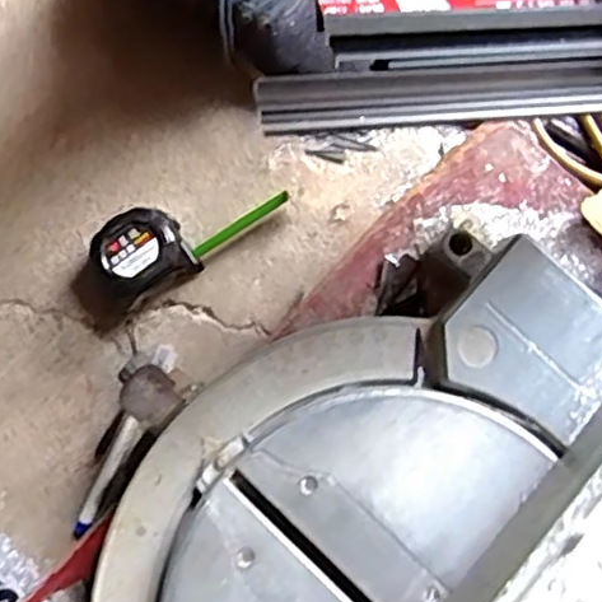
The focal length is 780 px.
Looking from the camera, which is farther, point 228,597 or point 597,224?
point 597,224

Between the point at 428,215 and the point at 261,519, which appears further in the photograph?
the point at 428,215

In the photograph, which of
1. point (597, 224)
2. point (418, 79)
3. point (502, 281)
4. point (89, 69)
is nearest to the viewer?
point (418, 79)

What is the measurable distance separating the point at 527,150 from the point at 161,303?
30.9 cm

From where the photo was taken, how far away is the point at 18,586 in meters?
0.620

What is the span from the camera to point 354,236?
2.026 feet

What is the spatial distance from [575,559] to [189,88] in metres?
0.442

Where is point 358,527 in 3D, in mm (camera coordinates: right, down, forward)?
(37, 135, 505)

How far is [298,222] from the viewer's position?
24.52 inches

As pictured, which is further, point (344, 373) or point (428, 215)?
point (428, 215)

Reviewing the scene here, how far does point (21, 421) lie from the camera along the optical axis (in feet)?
2.074

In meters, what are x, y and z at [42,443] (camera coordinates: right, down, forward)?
(-0.193, 0.103, 0.631)

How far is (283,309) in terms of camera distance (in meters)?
0.619

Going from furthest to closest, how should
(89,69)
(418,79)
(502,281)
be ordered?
(89,69) → (502,281) → (418,79)

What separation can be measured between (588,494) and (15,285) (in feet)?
1.467

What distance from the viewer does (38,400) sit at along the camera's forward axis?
0.633 m

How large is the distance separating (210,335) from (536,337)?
0.828ft

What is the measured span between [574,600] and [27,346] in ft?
1.405

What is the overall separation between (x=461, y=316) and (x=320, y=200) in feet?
0.560

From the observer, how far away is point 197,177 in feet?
2.074

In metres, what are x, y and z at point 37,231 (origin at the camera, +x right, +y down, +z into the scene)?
(-0.207, -0.058, 0.637)

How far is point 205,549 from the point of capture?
50.6 cm

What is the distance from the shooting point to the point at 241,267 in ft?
2.041
